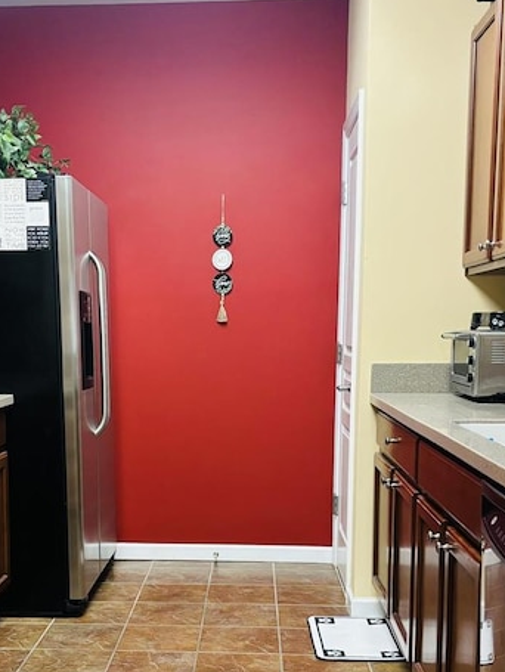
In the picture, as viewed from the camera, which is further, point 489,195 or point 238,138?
point 238,138

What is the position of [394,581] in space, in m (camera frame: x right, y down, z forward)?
(0.51, 0.88, 2.93)

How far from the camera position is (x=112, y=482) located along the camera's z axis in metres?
4.08

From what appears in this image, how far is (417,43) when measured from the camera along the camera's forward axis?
3.46m

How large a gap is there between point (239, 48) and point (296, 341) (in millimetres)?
1451

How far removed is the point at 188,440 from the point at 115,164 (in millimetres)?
1440

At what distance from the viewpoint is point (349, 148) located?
3.98 meters

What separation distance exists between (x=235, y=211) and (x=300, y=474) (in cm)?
137

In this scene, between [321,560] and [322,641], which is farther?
[321,560]

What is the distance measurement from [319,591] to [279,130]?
2.24 m

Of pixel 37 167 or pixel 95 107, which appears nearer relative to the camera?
pixel 37 167

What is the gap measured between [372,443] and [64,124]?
87.6 inches

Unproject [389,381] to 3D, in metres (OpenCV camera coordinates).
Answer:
(0.55, 0.19, 3.45)

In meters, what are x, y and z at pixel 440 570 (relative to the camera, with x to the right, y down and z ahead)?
(0.50, 0.63, 2.20)

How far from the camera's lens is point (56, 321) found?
3.36 m

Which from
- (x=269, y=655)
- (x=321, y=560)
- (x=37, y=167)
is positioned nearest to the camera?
(x=269, y=655)

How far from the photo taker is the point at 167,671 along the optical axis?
2.79m

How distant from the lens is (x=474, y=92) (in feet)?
10.7

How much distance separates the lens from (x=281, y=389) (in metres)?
4.25

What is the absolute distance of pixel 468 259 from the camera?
3.29m

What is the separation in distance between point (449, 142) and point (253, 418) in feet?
5.27

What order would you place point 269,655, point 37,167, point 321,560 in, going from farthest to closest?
point 321,560, point 37,167, point 269,655

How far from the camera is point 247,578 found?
3931mm
